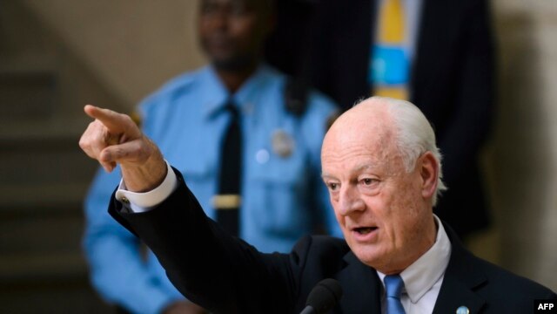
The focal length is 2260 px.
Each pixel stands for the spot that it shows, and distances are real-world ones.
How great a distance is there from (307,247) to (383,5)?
3.41 meters

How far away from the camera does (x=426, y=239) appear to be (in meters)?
4.74

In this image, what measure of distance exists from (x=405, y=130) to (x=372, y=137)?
77 mm

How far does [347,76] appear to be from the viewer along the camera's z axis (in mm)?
8094

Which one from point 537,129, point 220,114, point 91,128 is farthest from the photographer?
point 537,129

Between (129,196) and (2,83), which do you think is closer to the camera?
(129,196)

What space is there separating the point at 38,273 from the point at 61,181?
771 millimetres

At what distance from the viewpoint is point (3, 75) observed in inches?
405

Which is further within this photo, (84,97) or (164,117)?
(84,97)

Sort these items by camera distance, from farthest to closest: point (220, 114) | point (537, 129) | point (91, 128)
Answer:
1. point (537, 129)
2. point (220, 114)
3. point (91, 128)

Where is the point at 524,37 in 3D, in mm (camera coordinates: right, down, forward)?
(999, -483, 9195)

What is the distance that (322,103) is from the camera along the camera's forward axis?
7.52 metres

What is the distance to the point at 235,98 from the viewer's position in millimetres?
7613

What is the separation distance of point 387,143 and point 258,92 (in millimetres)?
3124

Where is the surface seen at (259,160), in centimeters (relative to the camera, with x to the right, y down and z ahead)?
(-6, 1, 735)

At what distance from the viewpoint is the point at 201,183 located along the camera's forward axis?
727 centimetres

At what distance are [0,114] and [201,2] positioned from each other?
2.68 m

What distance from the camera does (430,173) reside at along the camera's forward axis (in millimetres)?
4711

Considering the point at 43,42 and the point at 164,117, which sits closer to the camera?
the point at 164,117

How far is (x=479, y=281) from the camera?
472 cm

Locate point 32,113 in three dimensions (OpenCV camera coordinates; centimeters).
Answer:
(-114, -20, 1045)

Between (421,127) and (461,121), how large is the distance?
130 inches

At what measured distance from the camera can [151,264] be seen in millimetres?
7301
